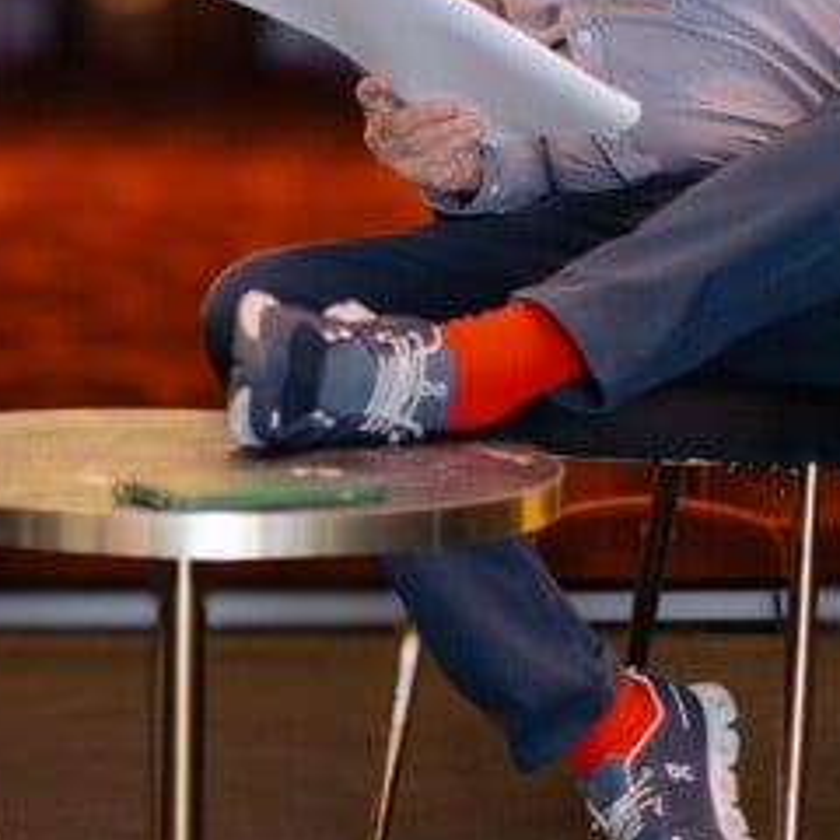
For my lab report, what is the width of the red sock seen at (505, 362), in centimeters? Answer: 8.1 centimeters
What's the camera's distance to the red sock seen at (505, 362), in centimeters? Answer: 363.2 centimeters
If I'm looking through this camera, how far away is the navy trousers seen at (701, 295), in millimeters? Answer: 3737 millimeters
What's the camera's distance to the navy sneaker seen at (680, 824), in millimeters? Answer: 3913 millimeters
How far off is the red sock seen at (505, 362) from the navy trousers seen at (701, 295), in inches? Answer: 8.5 inches
